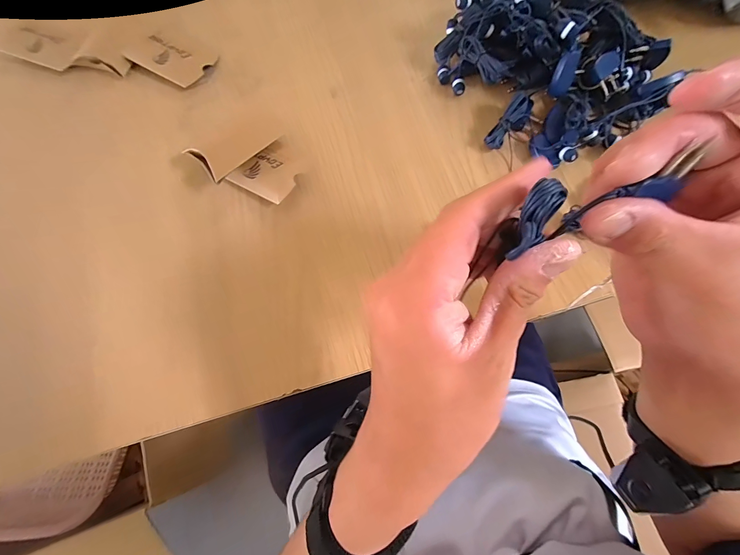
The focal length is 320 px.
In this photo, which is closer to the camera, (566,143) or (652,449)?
(652,449)

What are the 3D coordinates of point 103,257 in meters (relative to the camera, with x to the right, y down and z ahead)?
(-0.236, -0.018, 0.288)

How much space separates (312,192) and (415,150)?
10.6 centimetres

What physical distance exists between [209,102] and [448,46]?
0.245 metres

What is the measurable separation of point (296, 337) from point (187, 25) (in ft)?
1.149

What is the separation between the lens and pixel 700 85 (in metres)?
0.114

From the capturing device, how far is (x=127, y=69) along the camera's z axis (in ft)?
1.114

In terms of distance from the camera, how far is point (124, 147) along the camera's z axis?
314 mm

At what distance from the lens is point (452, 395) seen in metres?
0.128

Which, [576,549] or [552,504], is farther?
[552,504]

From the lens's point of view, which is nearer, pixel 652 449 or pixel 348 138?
pixel 652 449

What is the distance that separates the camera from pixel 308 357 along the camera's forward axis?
0.263 meters

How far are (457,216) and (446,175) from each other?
0.194 metres

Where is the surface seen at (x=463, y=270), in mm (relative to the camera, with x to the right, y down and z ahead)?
(37, -3, 129)

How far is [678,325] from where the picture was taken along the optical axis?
151mm

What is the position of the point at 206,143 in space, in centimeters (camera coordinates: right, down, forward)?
(-14.5, -11.9, 28.8)

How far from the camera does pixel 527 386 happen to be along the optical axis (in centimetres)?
45.4

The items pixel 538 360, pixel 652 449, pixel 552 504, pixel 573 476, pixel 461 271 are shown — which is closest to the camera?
pixel 461 271

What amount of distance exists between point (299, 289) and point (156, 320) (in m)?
0.122

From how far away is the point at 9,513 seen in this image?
647 mm

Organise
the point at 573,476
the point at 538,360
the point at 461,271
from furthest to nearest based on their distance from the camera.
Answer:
1. the point at 538,360
2. the point at 573,476
3. the point at 461,271

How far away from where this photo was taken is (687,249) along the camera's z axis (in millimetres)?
131

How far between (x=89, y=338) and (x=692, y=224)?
400 mm
